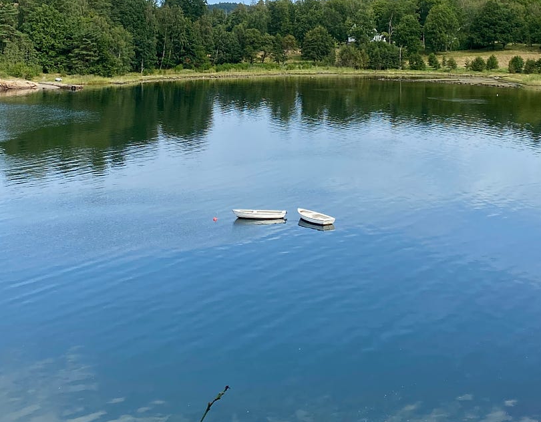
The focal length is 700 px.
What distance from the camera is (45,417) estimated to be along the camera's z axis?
77.3ft

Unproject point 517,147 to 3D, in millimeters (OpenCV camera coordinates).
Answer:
(24968, -6451, 70437)

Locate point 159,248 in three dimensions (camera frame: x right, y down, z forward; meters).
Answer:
(-6.38, 2.11, 40.26)

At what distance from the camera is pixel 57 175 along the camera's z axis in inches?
2282

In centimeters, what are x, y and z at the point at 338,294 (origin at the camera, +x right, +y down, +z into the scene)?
(328, 398, 3417)

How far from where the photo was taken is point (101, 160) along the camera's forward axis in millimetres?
64544

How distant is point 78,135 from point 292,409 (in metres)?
59.7

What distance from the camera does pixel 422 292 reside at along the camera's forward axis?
34.5 meters

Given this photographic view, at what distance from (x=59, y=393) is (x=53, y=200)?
27.3 meters

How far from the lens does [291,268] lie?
124 feet

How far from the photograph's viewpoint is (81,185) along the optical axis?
180 feet

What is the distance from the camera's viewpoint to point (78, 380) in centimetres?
2595

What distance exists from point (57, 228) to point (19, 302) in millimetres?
11427

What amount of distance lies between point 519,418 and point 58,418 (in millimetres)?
15323

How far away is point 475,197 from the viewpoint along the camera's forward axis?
51.8 metres

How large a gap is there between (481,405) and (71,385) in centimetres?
1448

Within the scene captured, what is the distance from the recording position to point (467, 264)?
3825 cm
